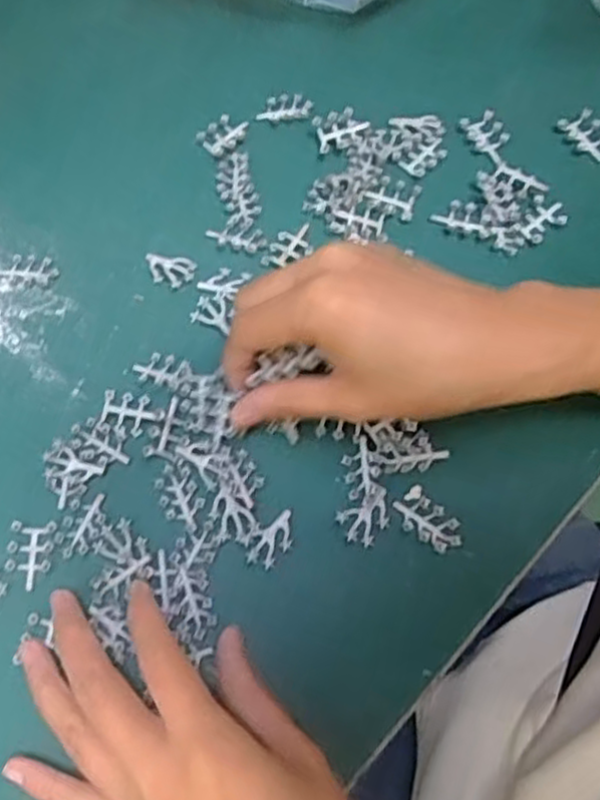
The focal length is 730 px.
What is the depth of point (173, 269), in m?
0.35
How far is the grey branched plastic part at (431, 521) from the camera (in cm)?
30.8
